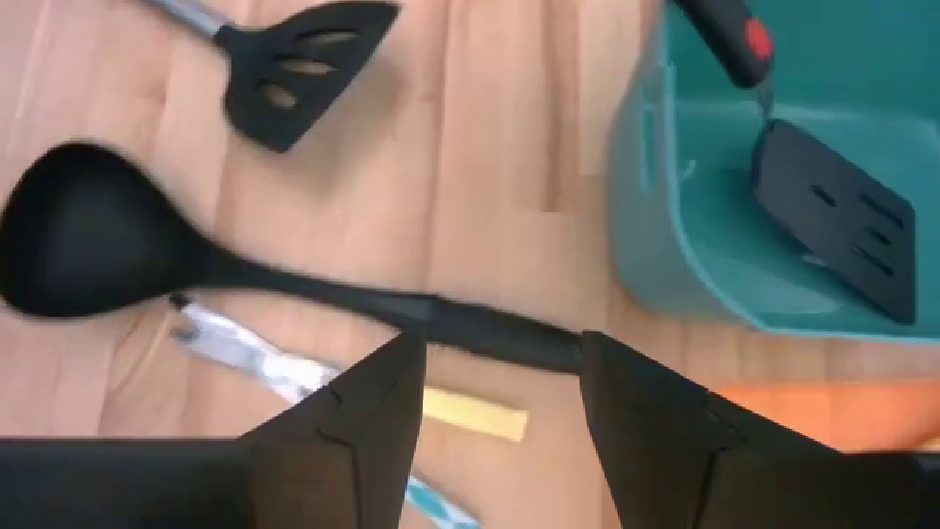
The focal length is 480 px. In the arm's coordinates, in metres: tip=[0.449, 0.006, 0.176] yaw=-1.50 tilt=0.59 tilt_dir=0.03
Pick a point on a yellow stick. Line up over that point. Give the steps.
Yellow stick: at (473, 415)
Going straight down, the gripper lands at: (474, 368)
Error right in the image ≈ -0.001 m
Error up in the image ≈ -0.027 m
Image right, in the arm's axes = (cos(yaw), sin(yaw)) = (cos(-1.50), sin(-1.50)) = (0.071, -0.997)
Image up, in the arm's axes = (-sin(yaw), cos(yaw)) = (0.997, 0.071)
Move = error right · image right + error up · image up = -0.001 · (0.071, -0.997) + (-0.027) · (0.997, 0.071) = (-0.027, -0.001) m
Target = tip + move = (0.449, 0.006) + (-0.027, -0.001) = (0.422, 0.005) m
Length of the move = √((-0.027)² + (-0.001)²) = 0.027 m
Already lined up (within 0.02 m)? 0.027 ≥ 0.02, so no
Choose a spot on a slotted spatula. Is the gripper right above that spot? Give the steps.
Slotted spatula: at (301, 66)
Going straight down, the gripper lands at: (474, 368)
Error right in the image ≈ -0.110 m
Error up in the image ≈ 0.183 m
Image right, in the arm's axes = (cos(yaw), sin(yaw)) = (cos(-1.50), sin(-1.50)) = (0.071, -0.997)
Image up, in the arm's axes = (-sin(yaw), cos(yaw)) = (0.997, 0.071)
Move = error right · image right + error up · image up = -0.110 · (0.071, -0.997) + 0.183 · (0.997, 0.071) = (0.175, 0.123) m
Target = tip + move = (0.449, 0.006) + (0.175, 0.123) = (0.624, 0.129) m
Length of the move = √(0.175² + 0.123²) = 0.214 m
Lined up (within 0.02 m)? 0.214 ≥ 0.02, so no
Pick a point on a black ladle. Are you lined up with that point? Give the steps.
Black ladle: at (221, 265)
Going straight down, the gripper lands at: (474, 368)
Error right in the image ≈ -0.151 m
Error up in the image ≈ 0.058 m
Image right, in the arm's axes = (cos(yaw), sin(yaw)) = (cos(-1.50), sin(-1.50)) = (0.071, -0.997)
Image up, in the arm's axes = (-sin(yaw), cos(yaw)) = (0.997, 0.071)
Move = error right · image right + error up · image up = -0.151 · (0.071, -0.997) + 0.058 · (0.997, 0.071) = (0.047, 0.155) m
Target = tip + move = (0.449, 0.006) + (0.047, 0.155) = (0.496, 0.161) m
Length of the move = √(0.047² + 0.155²) = 0.162 m
Lined up (within 0.02 m)? 0.162 ≥ 0.02, so no
